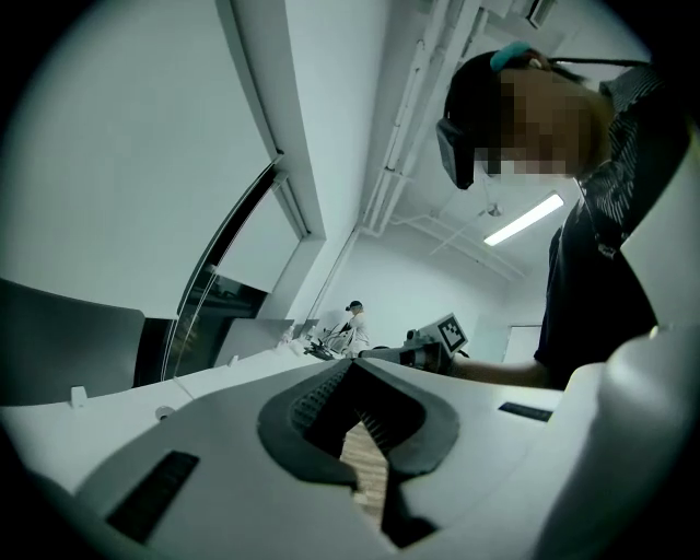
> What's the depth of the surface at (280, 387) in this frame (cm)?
It's about 6.7 centimetres away.
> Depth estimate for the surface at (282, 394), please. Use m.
The surface at (282, 394) sits about 0.062 metres away.
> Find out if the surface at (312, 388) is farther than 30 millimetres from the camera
yep
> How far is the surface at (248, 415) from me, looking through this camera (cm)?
About 4.7 centimetres.
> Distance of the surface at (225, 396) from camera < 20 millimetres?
nope
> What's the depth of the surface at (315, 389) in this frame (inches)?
It's roughly 2.8 inches from the lens.
